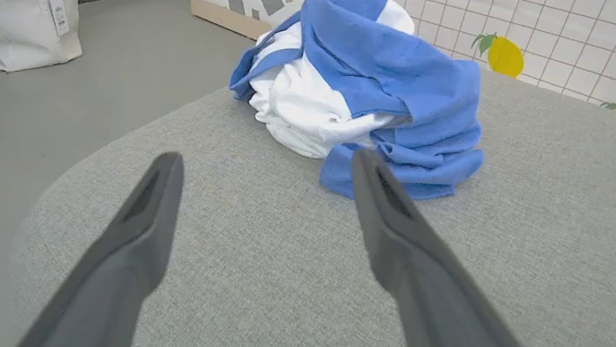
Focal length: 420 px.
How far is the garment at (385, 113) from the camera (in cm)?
34.4
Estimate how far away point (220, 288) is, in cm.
24.4
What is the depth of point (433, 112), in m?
0.278
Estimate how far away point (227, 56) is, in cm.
142.4
